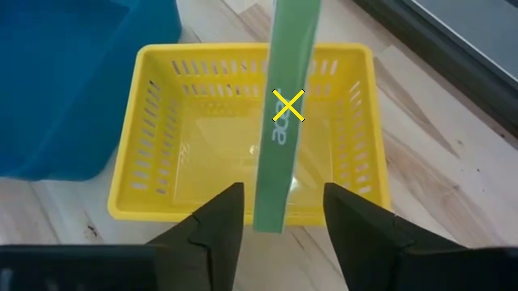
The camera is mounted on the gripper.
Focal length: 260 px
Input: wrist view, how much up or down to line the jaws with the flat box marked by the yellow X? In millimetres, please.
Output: up 37
